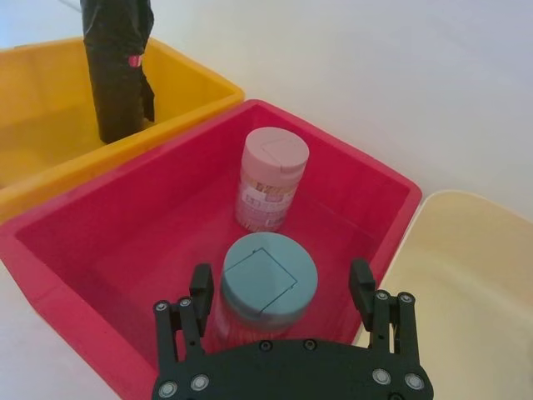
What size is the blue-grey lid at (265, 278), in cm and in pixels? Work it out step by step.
Real size ≈ 4.7 cm
Opposite edges: (226, 254), (307, 304)
Apparent size = √((307 − 226)² + (304 − 254)²) = 95 px
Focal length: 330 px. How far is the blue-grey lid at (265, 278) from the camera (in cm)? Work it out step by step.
Depth = focal length × real size / apparent size = 330 × 4.7 / 95 = 16.3 cm
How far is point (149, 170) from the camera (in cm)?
23.4
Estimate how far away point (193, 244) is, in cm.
26.7
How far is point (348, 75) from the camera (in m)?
0.358
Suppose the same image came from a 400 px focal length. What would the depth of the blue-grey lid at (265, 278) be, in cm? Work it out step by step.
Depth = focal length × real size / apparent size = 400 × 4.7 / 95 = 19.8 cm
